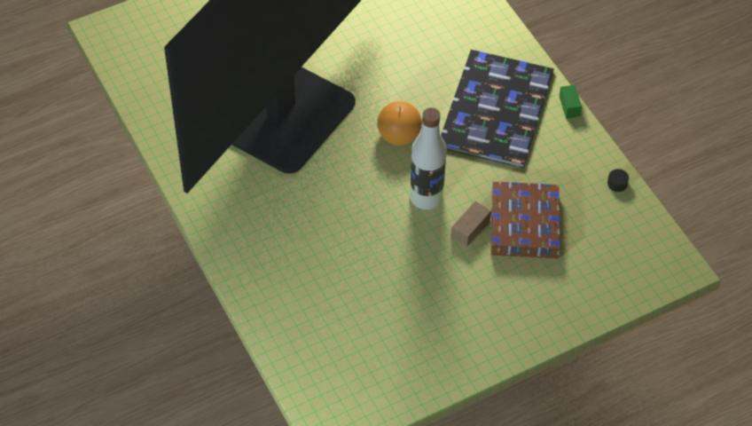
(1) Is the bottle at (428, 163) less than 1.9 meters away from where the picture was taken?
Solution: no
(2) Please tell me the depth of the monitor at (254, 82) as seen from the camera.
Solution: 2.90 meters
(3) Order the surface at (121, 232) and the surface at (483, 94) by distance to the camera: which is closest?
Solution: the surface at (483, 94)
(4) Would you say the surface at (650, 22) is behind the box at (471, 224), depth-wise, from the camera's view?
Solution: yes
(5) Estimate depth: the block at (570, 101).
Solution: 3.11 meters
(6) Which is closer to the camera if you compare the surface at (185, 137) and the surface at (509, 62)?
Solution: the surface at (185, 137)
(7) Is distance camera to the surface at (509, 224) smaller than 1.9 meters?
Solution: no
